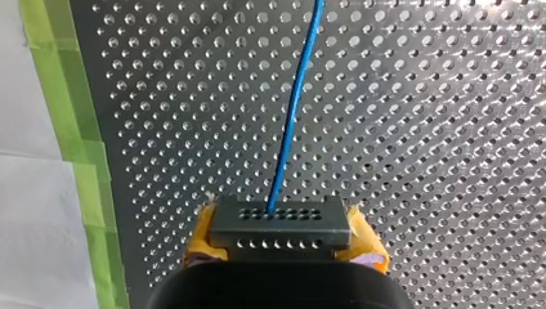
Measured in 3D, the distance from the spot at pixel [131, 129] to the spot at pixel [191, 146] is 0.062 m.
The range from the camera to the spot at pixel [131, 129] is 0.395 m.
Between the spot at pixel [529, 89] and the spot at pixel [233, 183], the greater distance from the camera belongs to the spot at pixel [233, 183].
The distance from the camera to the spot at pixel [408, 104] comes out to 0.354 m.
